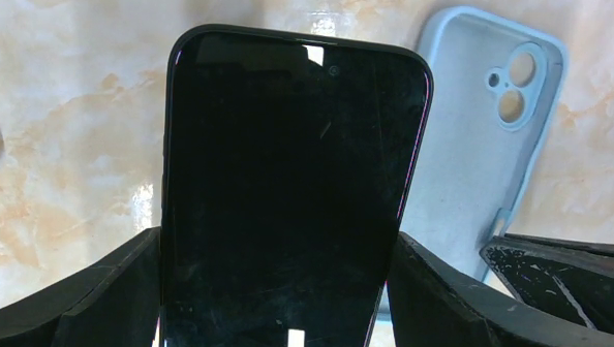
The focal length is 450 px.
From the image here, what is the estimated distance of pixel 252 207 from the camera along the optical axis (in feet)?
0.419

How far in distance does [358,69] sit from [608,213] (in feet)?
0.795

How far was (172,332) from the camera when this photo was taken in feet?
0.449

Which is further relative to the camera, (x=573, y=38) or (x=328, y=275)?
(x=573, y=38)

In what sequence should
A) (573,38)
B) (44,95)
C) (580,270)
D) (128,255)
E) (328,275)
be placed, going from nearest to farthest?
1. (128,255)
2. (328,275)
3. (44,95)
4. (580,270)
5. (573,38)

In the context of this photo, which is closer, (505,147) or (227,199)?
(227,199)

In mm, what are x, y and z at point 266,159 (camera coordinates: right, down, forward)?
(-12, -4, 124)

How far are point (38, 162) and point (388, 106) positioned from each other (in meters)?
0.135

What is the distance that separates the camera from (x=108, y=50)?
163 millimetres

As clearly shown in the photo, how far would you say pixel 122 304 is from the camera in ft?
0.327

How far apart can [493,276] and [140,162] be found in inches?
8.24

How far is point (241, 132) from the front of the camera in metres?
0.120

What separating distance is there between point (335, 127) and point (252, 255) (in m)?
0.045

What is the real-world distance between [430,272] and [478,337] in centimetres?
2.8

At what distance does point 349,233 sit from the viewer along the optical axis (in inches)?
5.33

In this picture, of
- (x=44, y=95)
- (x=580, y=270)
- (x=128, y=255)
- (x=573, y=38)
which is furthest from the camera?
(x=573, y=38)

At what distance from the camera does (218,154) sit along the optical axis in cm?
12.1

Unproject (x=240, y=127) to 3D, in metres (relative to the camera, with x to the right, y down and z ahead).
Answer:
(-0.018, -0.012, 0.120)

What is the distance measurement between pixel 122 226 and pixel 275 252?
89 mm

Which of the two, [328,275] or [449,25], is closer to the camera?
[328,275]

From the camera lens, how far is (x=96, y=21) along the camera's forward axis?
0.519 ft

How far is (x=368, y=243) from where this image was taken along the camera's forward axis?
0.137m

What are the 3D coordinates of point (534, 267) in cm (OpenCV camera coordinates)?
(10.6, 4.4, 21.4)
